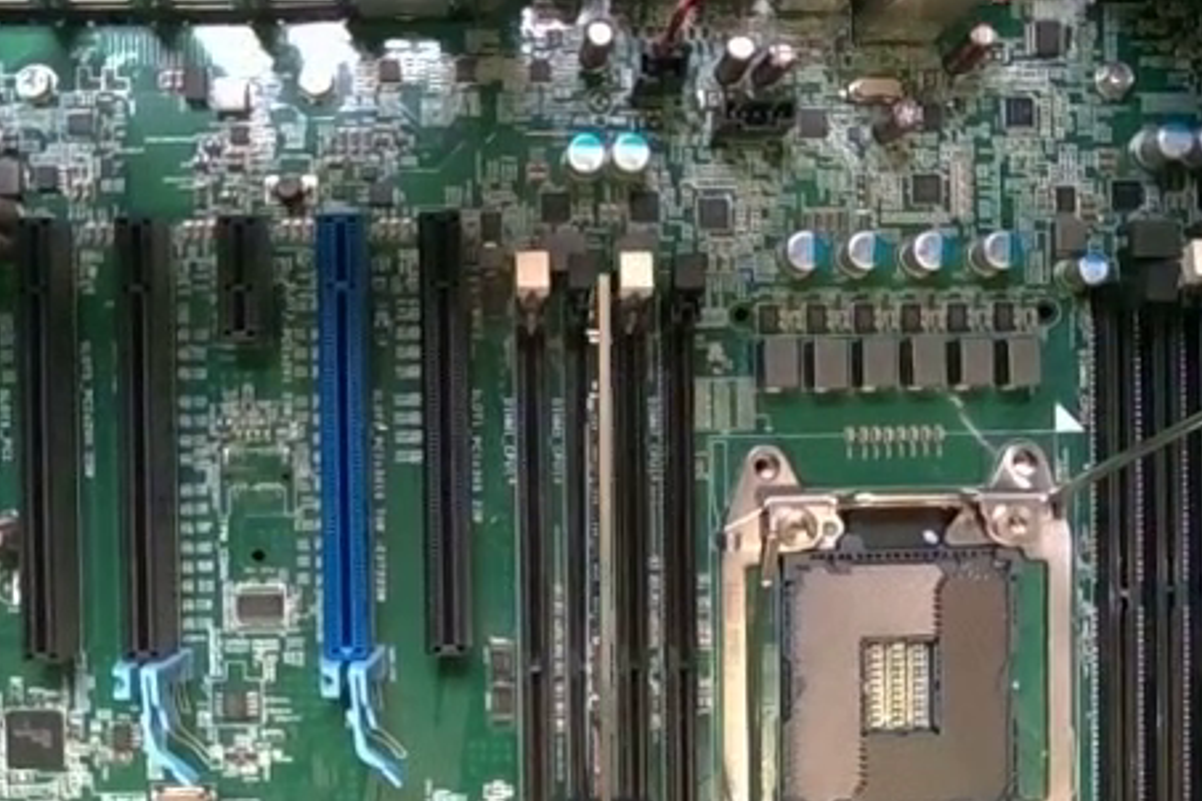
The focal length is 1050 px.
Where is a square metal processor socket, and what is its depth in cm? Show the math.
Pixel: (903, 682)
Opposite edges: (789, 689), (1007, 687)
Apparent span = sqrt((1007 - 789)**2 + (689 - 687)**2) = 218 px
Actual span ~ 4.7 cm
Distance = focal length * actual span / apparent span = 1050 * 4.7 / 218 = 22.6 cm
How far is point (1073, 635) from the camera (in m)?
0.224
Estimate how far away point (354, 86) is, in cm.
22.0
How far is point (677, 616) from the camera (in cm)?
22.0
